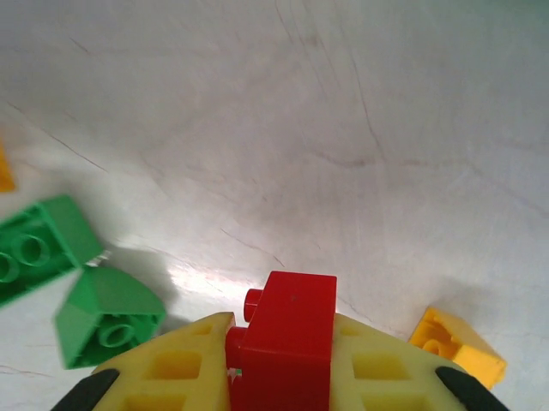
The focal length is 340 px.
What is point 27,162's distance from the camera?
15.2 centimetres

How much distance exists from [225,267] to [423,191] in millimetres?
96

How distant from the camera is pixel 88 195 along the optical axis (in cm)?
15.3

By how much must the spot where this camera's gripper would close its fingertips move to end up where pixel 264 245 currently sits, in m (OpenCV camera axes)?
(-0.004, -0.017, 0.062)

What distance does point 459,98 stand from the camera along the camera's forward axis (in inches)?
5.52

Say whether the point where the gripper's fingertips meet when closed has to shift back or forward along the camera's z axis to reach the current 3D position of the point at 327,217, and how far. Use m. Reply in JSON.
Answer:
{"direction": "forward", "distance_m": 0.059}

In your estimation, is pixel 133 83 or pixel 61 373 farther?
pixel 61 373

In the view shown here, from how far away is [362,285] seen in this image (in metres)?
0.157

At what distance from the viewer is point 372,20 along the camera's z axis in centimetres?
13.6

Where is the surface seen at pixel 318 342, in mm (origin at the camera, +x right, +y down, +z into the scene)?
(9, 25, 61)

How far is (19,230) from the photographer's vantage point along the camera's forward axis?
13.7 centimetres

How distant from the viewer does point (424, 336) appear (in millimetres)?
154

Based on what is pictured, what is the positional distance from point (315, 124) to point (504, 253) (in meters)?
0.104

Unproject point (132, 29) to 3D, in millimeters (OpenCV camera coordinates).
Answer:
(-58, -74, 140)

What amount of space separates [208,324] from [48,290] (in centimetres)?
12.5

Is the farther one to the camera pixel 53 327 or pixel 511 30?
pixel 53 327

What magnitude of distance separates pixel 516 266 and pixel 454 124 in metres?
0.072

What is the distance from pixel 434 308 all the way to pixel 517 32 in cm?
12.3

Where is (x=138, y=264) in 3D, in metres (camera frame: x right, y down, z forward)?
(-0.062, 0.027, 0.159)

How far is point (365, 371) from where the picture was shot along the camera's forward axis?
0.209 ft

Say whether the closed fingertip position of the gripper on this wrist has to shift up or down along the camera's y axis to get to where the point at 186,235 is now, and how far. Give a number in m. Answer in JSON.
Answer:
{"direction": "up", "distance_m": 0.022}

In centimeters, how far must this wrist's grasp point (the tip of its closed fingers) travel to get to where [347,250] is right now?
7.1

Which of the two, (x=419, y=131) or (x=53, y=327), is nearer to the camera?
(x=419, y=131)

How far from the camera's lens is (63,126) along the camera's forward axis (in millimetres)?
148

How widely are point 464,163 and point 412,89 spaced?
40 millimetres
